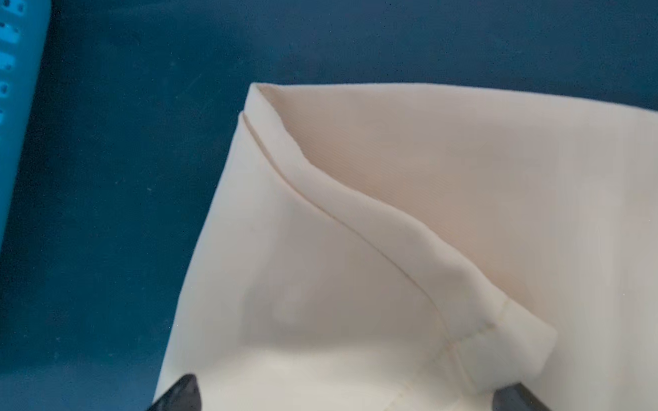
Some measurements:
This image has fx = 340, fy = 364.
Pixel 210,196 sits 14 cm from the camera.
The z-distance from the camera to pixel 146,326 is 15 cm.
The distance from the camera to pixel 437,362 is 11 cm.
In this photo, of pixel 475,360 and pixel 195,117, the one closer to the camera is pixel 475,360.
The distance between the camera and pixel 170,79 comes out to 15 cm.
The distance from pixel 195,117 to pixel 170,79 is 2 cm.
